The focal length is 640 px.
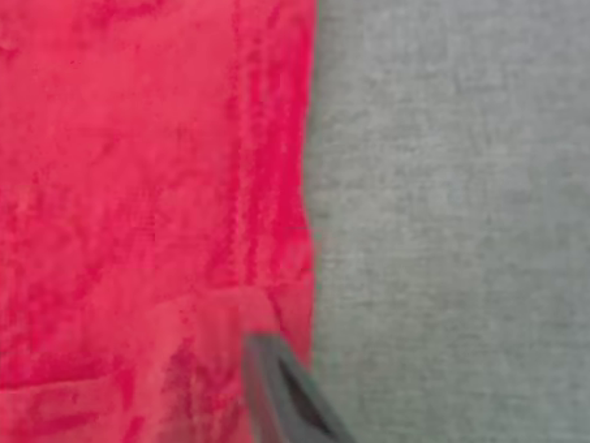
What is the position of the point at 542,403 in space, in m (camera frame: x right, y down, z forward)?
(0.048, 0.036, 0.140)

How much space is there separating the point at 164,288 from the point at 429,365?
56 millimetres

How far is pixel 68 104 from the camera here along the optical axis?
0.492 feet

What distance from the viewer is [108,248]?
139mm

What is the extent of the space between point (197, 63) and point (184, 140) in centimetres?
2.0

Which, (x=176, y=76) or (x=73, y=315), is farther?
(x=176, y=76)

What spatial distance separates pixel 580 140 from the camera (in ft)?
0.527

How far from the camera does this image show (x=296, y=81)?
0.490 ft

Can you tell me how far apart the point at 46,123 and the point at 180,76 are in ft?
0.110

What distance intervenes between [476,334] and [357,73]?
64 mm

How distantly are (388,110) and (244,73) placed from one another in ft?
0.110

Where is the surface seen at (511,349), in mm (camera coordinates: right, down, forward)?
(42, 26, 143)

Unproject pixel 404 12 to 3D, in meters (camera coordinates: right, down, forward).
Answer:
(0.024, -0.048, 0.169)

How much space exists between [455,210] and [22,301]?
3.77 inches

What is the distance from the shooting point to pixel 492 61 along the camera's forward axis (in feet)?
0.545

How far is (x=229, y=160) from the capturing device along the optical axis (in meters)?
0.145

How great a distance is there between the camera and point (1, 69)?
151mm

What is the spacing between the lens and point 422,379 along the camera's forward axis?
0.454 ft

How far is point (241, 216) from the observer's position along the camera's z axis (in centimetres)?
14.1
